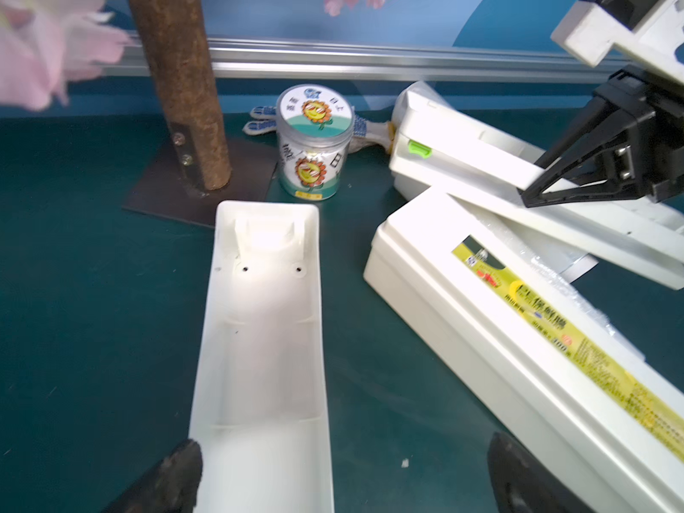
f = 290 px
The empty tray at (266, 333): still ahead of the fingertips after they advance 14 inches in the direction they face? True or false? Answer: False
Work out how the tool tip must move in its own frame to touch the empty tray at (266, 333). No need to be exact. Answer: Left by 7 centimetres; down by 7 centimetres; forward by 15 centimetres
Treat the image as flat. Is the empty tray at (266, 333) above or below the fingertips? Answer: Above
